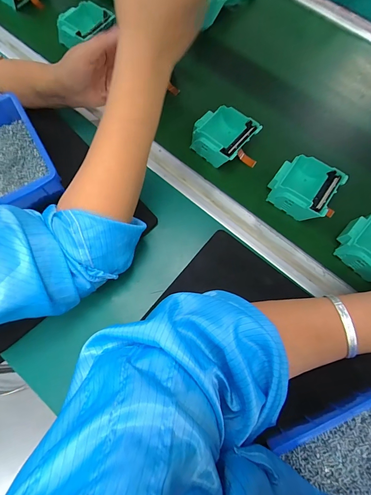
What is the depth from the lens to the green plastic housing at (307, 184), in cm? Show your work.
Edge pixels: (269, 182), (333, 213)
Physical size parallel to the image plane ≈ 9.7 cm
Size in the image = √((333 - 269)² + (213 - 182)²) = 71 px
Focal length ≈ 290 px
Depth = focal length · physical size / size in the image = 290 · 9.7 / 71 = 39.6 cm
